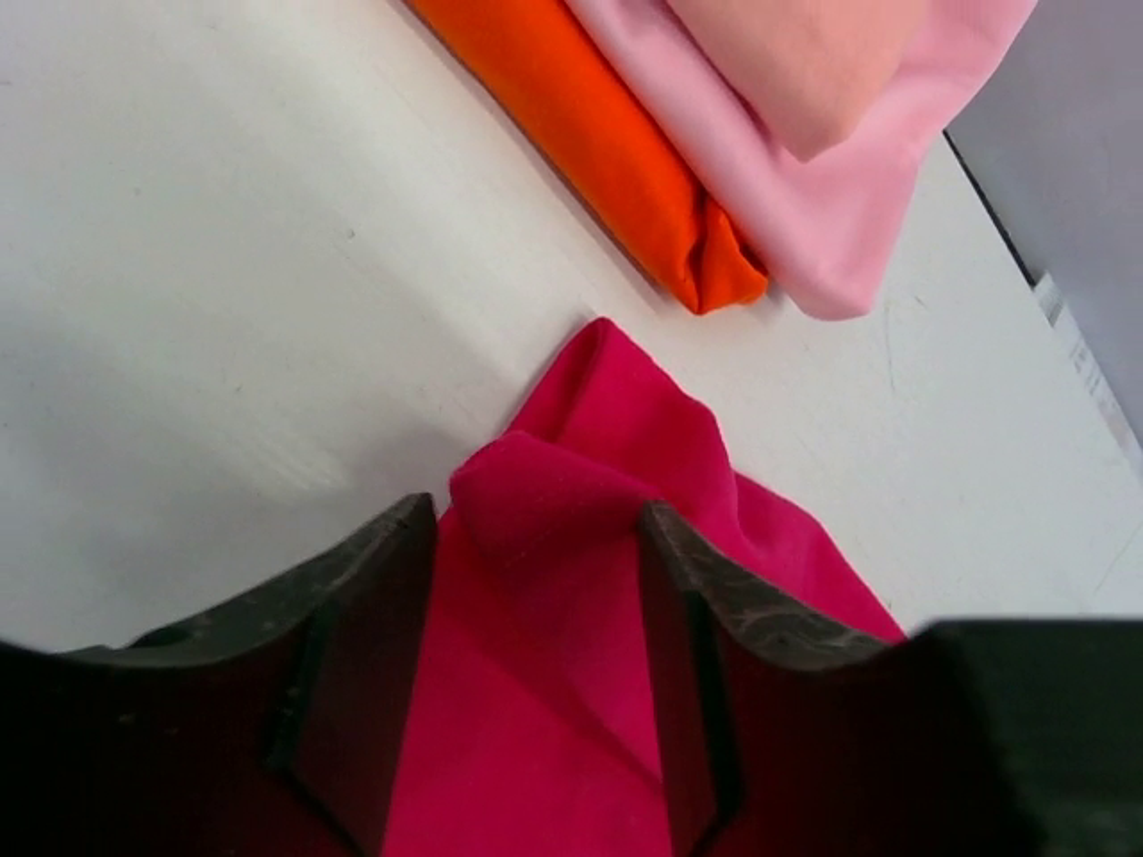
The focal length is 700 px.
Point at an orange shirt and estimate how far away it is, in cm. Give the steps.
Position in the image: (525, 49)
Endpoints: (559, 169), (636, 102)
Span in pixels = √((636 - 559)² + (169 - 102)²) = 102 px
Real span ≈ 2.7 cm
Distance = focal length × real span / span in pixels = 700 × 2.7 / 102 = 18.5 cm
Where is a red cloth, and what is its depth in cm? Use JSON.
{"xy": [529, 757], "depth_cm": 17.8}
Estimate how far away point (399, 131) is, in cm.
17.7
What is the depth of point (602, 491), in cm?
16.3
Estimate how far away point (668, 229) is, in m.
0.198
